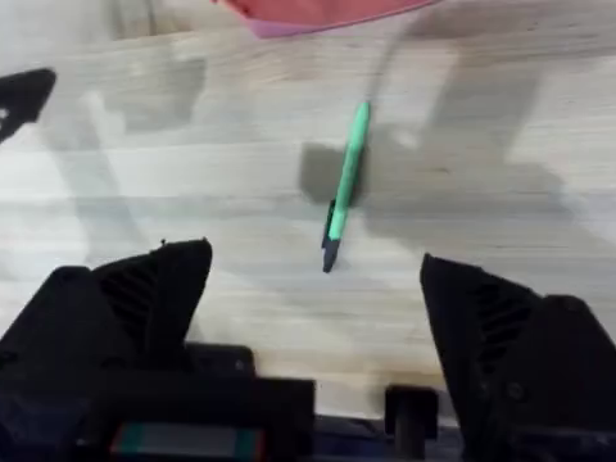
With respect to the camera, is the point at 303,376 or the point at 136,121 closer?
the point at 136,121

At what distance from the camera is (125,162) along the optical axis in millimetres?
418

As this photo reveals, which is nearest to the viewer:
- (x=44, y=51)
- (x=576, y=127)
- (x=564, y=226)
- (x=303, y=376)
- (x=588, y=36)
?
(x=588, y=36)

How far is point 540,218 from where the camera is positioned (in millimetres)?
358

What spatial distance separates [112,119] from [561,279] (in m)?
0.395

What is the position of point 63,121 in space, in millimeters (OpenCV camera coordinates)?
(-218, -98, 416)

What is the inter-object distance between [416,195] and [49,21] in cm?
33.4

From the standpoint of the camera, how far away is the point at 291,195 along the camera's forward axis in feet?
1.295

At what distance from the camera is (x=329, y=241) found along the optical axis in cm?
39.6

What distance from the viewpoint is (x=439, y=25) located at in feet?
1.066

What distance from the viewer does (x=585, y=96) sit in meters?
0.321

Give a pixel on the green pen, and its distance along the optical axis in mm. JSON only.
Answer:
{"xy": [344, 184], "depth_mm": 377}

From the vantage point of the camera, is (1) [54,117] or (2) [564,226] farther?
(1) [54,117]

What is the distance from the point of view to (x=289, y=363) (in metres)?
0.458

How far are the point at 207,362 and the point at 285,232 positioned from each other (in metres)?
0.161

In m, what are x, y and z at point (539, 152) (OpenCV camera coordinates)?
(0.168, -0.058, 0.341)

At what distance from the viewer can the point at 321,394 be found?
0.464 m

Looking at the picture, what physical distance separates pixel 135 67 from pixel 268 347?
278mm
